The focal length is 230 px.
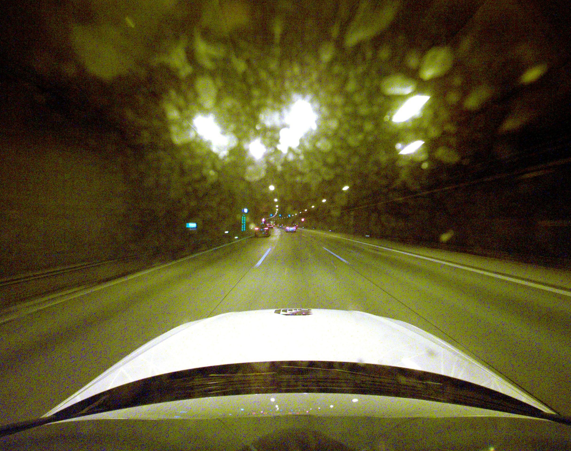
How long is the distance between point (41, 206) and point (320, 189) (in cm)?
1996

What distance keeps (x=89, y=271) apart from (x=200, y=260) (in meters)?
3.75

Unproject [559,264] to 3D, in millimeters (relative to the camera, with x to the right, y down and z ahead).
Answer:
(8870, 1239, 7238)

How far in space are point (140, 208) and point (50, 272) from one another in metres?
4.10

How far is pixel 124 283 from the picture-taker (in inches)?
246

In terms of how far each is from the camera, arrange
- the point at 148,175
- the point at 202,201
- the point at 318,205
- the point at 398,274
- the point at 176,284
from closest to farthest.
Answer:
the point at 176,284 < the point at 398,274 < the point at 148,175 < the point at 202,201 < the point at 318,205

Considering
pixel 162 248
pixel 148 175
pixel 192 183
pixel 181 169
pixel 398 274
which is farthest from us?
pixel 192 183

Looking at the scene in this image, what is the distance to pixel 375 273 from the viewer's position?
268 inches

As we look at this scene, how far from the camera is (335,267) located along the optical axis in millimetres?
7828

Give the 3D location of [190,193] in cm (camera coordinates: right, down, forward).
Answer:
(-616, -206, 1480)

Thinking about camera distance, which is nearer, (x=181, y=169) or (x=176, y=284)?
(x=176, y=284)

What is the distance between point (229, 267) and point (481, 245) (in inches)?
481

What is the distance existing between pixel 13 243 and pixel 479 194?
686 inches

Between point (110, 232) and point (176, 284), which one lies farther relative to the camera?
point (110, 232)

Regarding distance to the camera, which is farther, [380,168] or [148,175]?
[380,168]

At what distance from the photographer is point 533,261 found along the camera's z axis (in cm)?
789

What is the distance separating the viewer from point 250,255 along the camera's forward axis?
11.7 meters

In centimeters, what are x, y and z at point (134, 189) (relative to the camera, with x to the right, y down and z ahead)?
(-621, -146, 947)

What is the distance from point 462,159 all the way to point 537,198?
140 inches

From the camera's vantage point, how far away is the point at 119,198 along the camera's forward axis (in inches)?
345

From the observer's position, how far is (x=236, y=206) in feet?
93.6

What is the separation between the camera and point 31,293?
5.02m

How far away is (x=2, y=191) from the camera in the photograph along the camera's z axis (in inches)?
205
